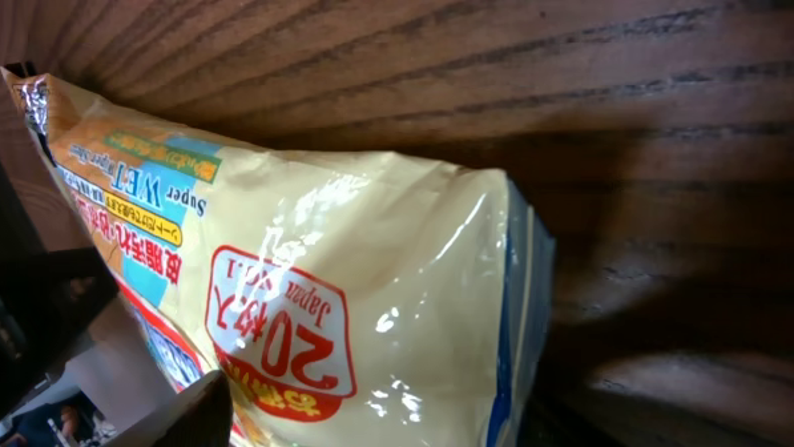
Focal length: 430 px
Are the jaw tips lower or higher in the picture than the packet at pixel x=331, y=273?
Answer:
Lower.
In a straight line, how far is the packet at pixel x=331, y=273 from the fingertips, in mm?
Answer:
35mm.
